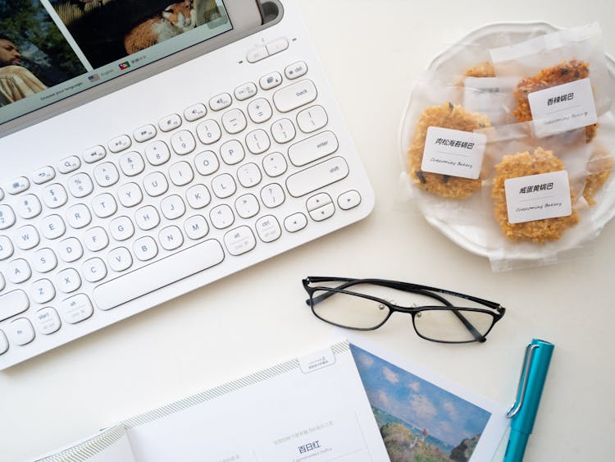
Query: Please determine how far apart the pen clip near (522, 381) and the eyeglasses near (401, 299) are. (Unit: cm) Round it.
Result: Close to 10 centimetres.
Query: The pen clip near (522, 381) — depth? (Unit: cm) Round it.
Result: Around 42 centimetres.
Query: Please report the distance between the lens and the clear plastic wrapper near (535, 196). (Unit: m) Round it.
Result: It's roughly 0.40 metres from the lens.
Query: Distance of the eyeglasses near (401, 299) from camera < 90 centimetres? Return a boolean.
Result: true
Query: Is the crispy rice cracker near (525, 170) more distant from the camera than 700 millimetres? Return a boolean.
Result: false
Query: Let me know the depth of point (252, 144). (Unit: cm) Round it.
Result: About 41 centimetres.
